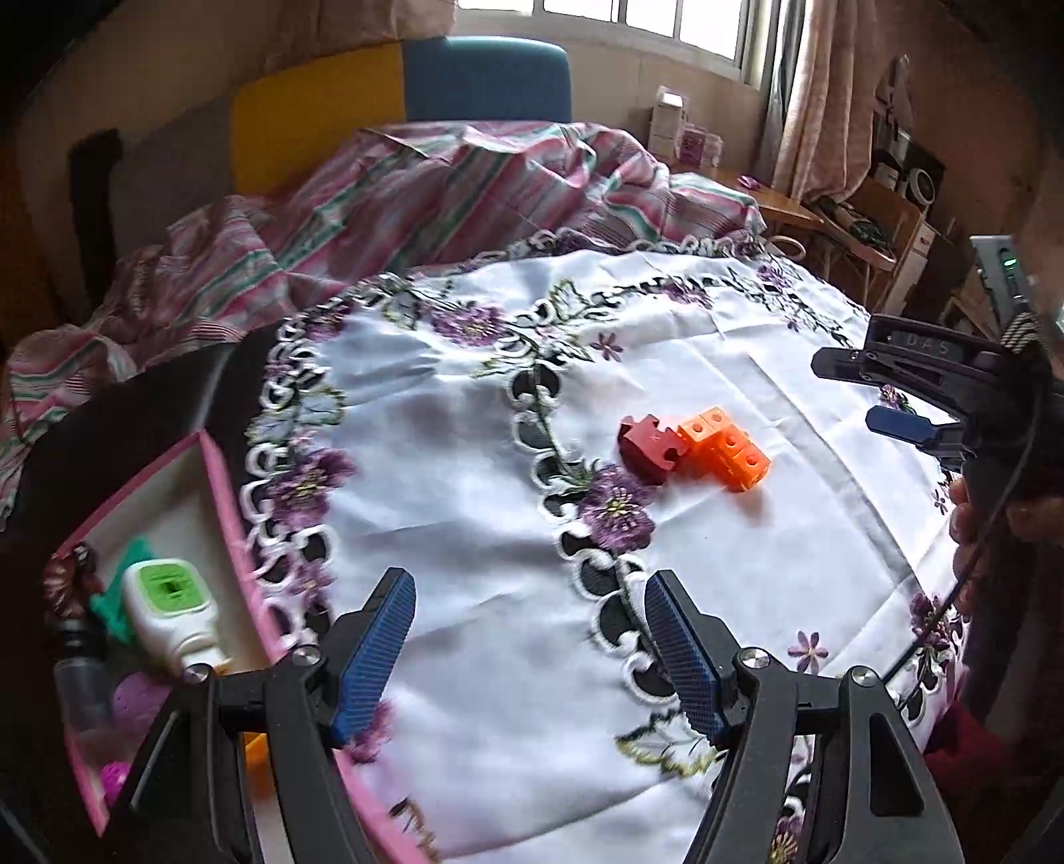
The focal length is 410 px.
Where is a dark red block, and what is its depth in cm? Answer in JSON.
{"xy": [649, 449], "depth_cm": 24.8}
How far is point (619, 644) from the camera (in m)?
0.185
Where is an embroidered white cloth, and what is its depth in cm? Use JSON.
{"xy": [466, 466], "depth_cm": 24.5}
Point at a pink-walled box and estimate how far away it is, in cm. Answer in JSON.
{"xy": [223, 496], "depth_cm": 19.5}
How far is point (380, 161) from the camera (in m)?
0.490
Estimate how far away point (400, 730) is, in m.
0.149
